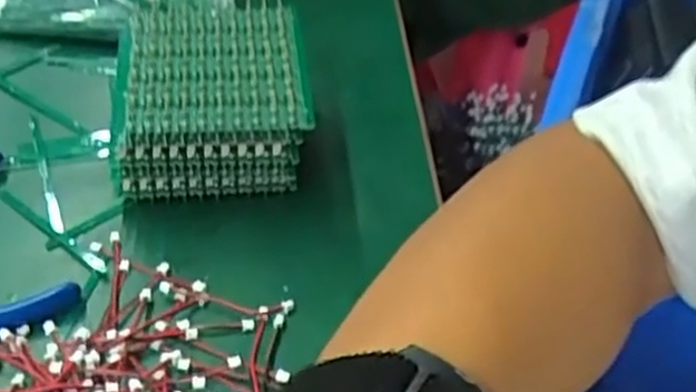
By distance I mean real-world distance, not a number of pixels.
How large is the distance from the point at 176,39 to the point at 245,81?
1.93 inches

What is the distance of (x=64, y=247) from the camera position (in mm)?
350

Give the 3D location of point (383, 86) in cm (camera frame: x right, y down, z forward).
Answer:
(1.9, -6.0, 45.1)

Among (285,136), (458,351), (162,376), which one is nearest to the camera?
(458,351)

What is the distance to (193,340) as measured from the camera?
1.039 ft

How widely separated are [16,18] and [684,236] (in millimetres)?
381

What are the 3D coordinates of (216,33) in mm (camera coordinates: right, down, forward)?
(-62, -77, 382)

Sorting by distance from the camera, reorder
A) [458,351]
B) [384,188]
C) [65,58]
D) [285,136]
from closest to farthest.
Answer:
[458,351] → [285,136] → [384,188] → [65,58]

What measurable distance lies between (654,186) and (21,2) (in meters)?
0.365

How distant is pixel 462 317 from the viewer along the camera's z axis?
0.255 metres

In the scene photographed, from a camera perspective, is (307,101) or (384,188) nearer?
(307,101)

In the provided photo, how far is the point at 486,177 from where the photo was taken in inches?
12.79

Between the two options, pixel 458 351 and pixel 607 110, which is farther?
pixel 607 110

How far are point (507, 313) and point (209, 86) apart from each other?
16.8 centimetres

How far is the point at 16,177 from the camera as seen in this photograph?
1.255ft

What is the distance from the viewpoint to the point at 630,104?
1.027ft

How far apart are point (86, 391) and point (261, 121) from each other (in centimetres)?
13.1

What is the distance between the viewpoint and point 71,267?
1.138ft

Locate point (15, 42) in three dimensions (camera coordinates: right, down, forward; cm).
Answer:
(-20.0, -9.2, 47.1)

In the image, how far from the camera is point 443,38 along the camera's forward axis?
106.0 centimetres

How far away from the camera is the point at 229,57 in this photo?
1.215 ft

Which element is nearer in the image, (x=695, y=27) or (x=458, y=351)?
(x=458, y=351)

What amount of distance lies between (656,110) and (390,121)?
0.152 m
